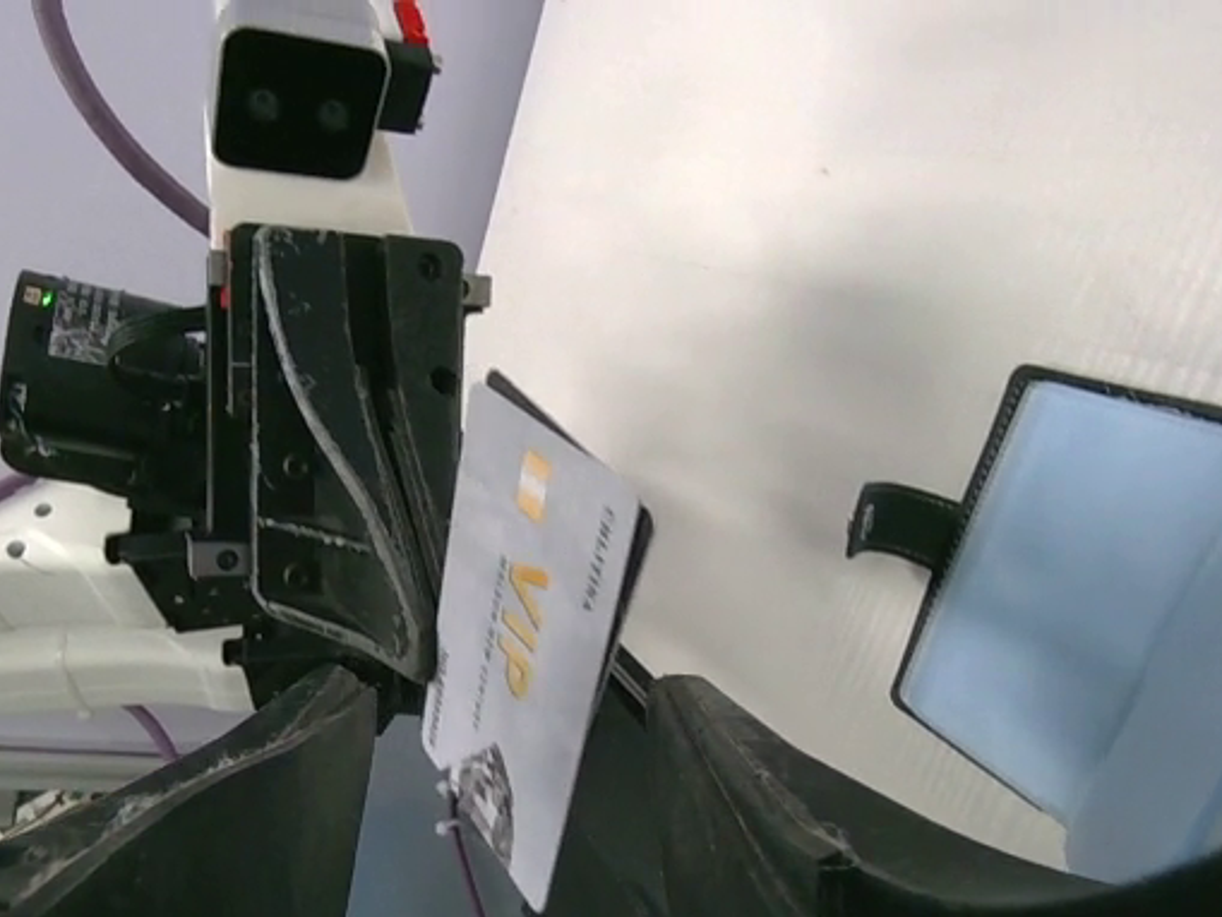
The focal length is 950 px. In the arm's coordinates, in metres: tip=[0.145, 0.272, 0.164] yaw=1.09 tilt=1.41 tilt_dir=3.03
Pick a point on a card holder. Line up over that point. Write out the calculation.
Card holder: pixel (1100, 649)
Where the gripper would land: (1112, 738)
Offset right in the image ~ -0.001 m
Offset up in the image ~ 0.021 m
Image right, in the arm's axes = (cos(yaw), sin(yaw)) = (cos(1.09), sin(1.09)) = (0.462, 0.887)
Image up, in the arm's axes = (-sin(yaw), cos(yaw)) = (-0.887, 0.462)
Move = offset right * image right + offset up * image up = -0.001 * (0.462, 0.887) + 0.021 * (-0.887, 0.462) = (-0.019, 0.009) m
Goal = tip + move = (0.145, 0.272) + (-0.019, 0.009) = (0.126, 0.281) m
Length of the move = sqrt((-0.019)**2 + 0.009**2) = 0.021 m
Lined up already (within 0.02 m)? 0.021 >= 0.02, so no
